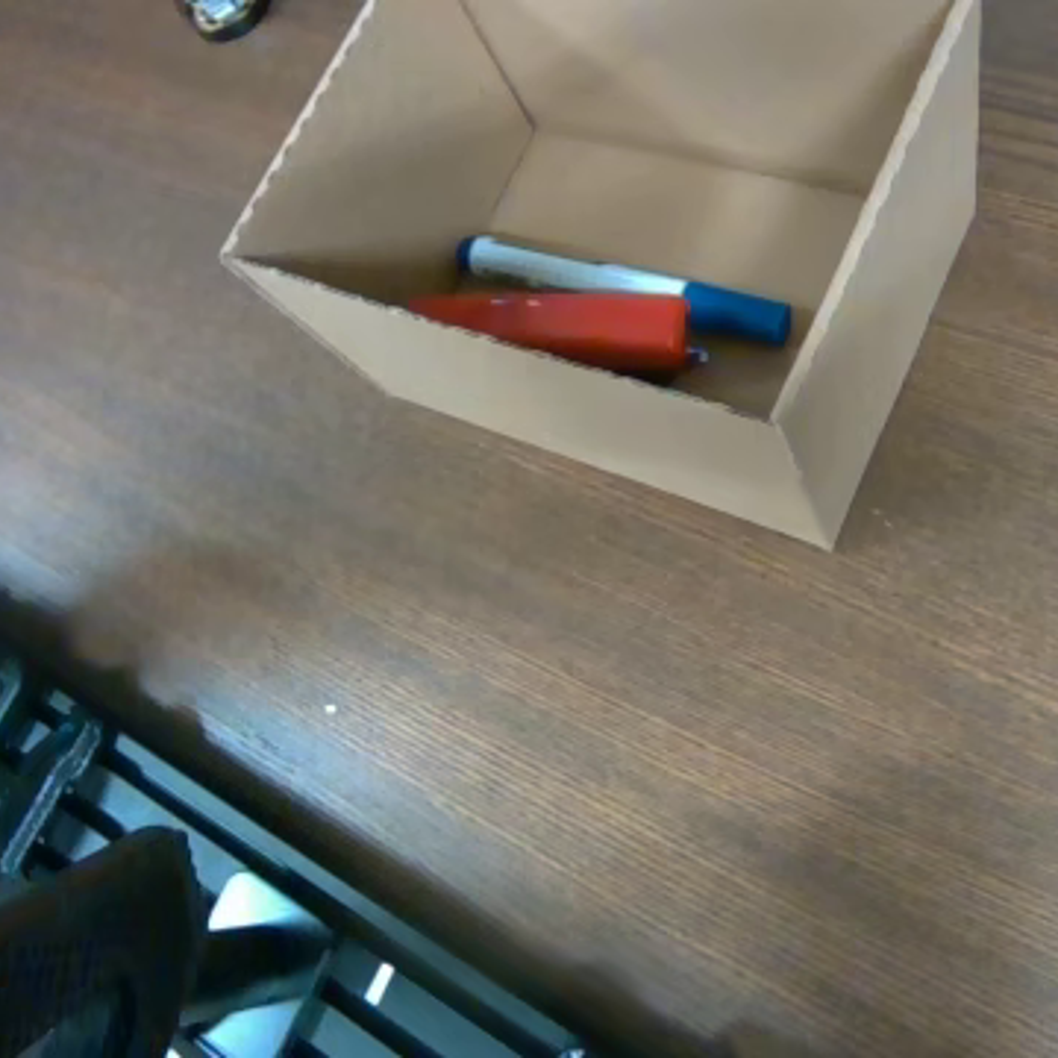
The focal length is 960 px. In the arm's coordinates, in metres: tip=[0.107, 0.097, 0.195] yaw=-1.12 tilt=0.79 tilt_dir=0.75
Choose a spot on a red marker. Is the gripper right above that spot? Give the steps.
Red marker: at (618, 333)
Going straight down, the gripper lands at: (854, 854)
Error right in the image ≈ -0.067 m
Error up in the image ≈ 0.168 m
Image right, in the arm's axes = (cos(yaw), sin(yaw)) = (cos(-1.12), sin(-1.12)) = (0.436, -0.900)
Image up, in the arm's axes = (-sin(yaw), cos(yaw)) = (0.900, 0.436)
Move = error right · image right + error up · image up = -0.067 · (0.436, -0.900) + 0.168 · (0.900, 0.436) = (0.122, 0.134) m
Goal = tip + move = (0.107, 0.097) + (0.122, 0.134) = (0.229, 0.231) m
Distance to move = √(0.122² + 0.134²) = 0.181 m
Lined up (within 0.02 m)? 0.181 ≥ 0.02, so no
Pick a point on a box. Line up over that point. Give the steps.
Box: at (715, 142)
Going straight down, the gripper lands at: (854, 854)
Error right in the image ≈ -0.038 m
Error up in the image ≈ 0.256 m
Image right, in the arm's axes = (cos(yaw), sin(yaw)) = (cos(-1.12), sin(-1.12)) = (0.436, -0.900)
Image up, in the arm's axes = (-sin(yaw), cos(yaw)) = (0.900, 0.436)
Move = error right · image right + error up · image up = -0.038 · (0.436, -0.900) + 0.256 · (0.900, 0.436) = (0.214, 0.146) m
Goal = tip + move = (0.107, 0.097) + (0.214, 0.146) = (0.321, 0.243) m
Distance to move = √(0.214² + 0.146²) = 0.259 m
Already lined up (within 0.02 m)? 0.259 ≥ 0.02, so no
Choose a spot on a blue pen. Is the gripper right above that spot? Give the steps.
Blue pen: at (721, 310)
Going straight down, the gripper lands at: (854, 854)
Error right in the image ≈ -0.036 m
Error up in the image ≈ 0.182 m
Image right, in the arm's axes = (cos(yaw), sin(yaw)) = (cos(-1.12), sin(-1.12)) = (0.436, -0.900)
Image up, in the arm's axes = (-sin(yaw), cos(yaw)) = (0.900, 0.436)
Move = error right · image right + error up · image up = -0.036 · (0.436, -0.900) + 0.182 · (0.900, 0.436) = (0.148, 0.112) m
Goal = tip + move = (0.107, 0.097) + (0.148, 0.112) = (0.255, 0.209) m
Distance to move = √(0.148² + 0.112²) = 0.186 m
Lined up (within 0.02 m)? 0.186 ≥ 0.02, so no
